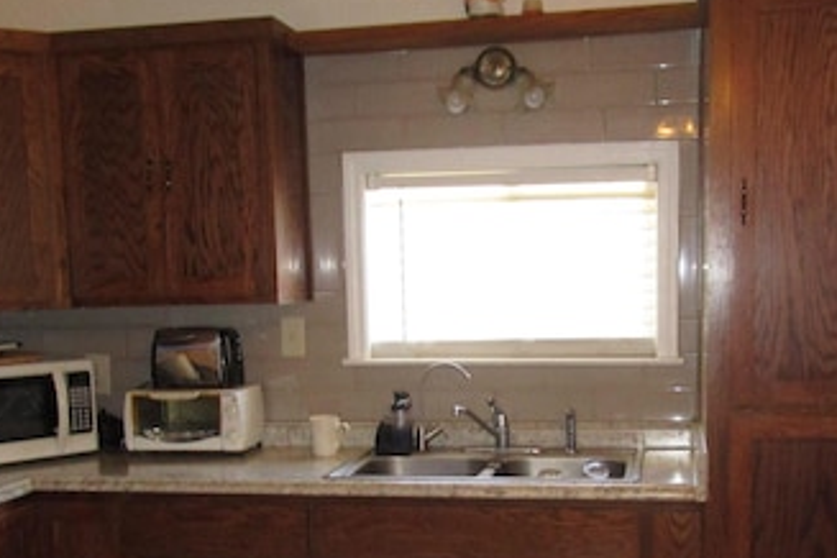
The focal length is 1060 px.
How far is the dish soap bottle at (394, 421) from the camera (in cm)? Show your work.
Opposite edges: (396, 391), (396, 456)
True span ~ 20.1 cm
Span in the image = 456 - 391 = 65 px
Depth = focal length * true span / span in the image = 1060 * 20.1 / 65 = 327.8 cm
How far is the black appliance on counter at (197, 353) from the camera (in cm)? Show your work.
Opposite edges: (150, 357), (243, 357)
True span ~ 29.2 cm
Span in the image = 243 - 150 = 93 px
Depth = focal length * true span / span in the image = 1060 * 29.2 / 93 = 332.8 cm
